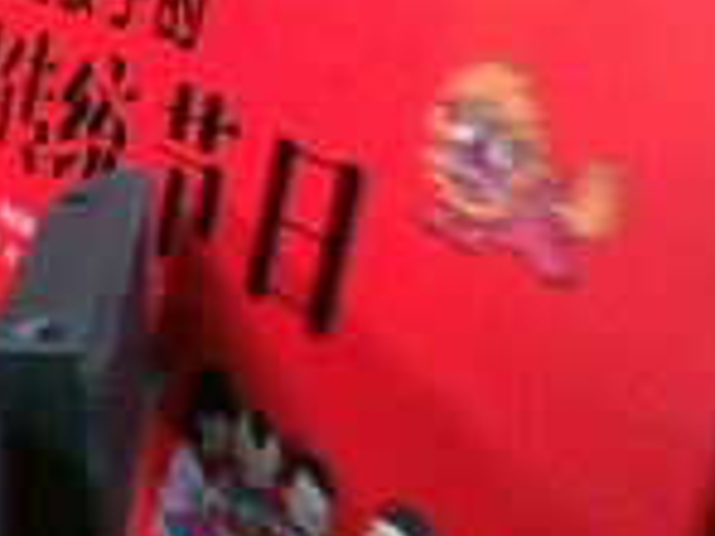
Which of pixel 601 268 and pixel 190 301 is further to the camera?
pixel 190 301

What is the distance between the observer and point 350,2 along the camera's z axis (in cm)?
8.2

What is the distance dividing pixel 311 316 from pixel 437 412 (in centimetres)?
1.4

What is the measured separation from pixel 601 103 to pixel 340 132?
2.3 centimetres

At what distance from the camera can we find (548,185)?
0.069 m

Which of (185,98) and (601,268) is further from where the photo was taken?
(185,98)

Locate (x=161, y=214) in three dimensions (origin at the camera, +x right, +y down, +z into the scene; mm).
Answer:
(-19, -5, 98)

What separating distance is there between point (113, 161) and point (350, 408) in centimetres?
4.3

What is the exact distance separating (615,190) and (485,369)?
15 millimetres

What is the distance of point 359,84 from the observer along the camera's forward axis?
81mm

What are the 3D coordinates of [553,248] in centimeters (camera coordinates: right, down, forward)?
(1.2, -0.1, 6.9)

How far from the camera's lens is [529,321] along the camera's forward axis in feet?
0.231

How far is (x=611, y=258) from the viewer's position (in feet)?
0.216

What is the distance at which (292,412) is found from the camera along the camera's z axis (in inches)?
3.44

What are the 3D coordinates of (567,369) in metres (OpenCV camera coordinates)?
(0.013, 0.006, 0.068)

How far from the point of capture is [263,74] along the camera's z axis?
8.9cm

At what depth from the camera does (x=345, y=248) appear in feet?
0.270

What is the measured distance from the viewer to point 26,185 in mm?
132

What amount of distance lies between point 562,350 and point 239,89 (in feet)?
0.125
